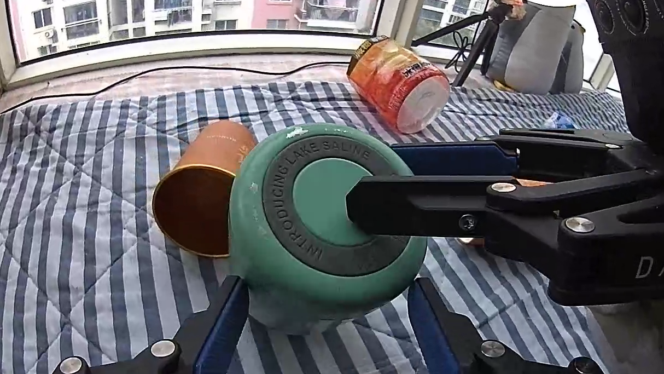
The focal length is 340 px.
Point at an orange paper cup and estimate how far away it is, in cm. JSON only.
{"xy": [202, 196], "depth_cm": 21.8}
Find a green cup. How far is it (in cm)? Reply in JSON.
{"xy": [316, 256], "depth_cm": 10.1}
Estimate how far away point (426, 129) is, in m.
0.396
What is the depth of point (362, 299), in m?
0.099
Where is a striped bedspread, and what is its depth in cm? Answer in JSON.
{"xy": [53, 256], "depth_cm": 18.3}
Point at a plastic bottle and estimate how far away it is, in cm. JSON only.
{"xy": [399, 80], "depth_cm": 33.0}
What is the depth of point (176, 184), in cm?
19.4
